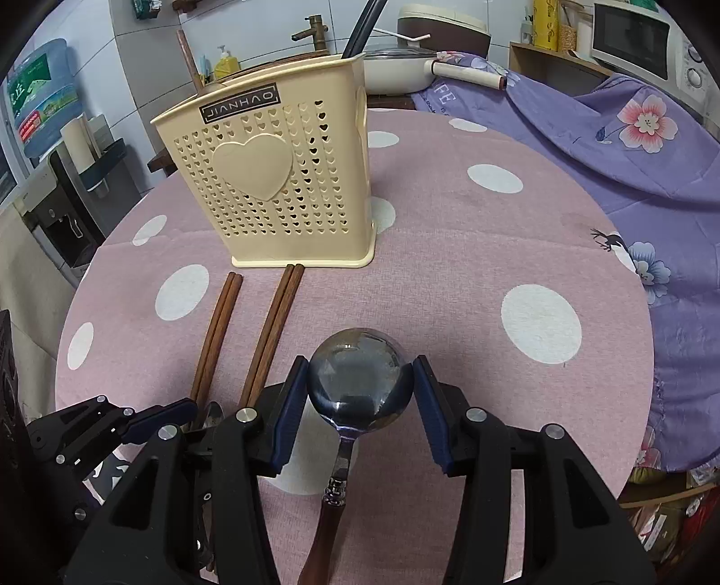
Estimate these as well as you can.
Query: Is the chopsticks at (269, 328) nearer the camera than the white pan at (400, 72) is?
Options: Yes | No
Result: Yes
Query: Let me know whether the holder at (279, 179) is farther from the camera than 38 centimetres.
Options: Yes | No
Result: No
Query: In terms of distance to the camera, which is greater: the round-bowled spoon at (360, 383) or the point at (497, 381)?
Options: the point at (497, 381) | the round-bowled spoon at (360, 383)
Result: the point at (497, 381)
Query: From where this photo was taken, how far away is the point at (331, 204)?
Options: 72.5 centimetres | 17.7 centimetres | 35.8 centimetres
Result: 17.7 centimetres
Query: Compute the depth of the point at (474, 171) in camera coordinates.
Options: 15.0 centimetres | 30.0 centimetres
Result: 30.0 centimetres
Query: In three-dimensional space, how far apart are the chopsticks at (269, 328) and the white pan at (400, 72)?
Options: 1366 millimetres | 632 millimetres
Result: 632 millimetres
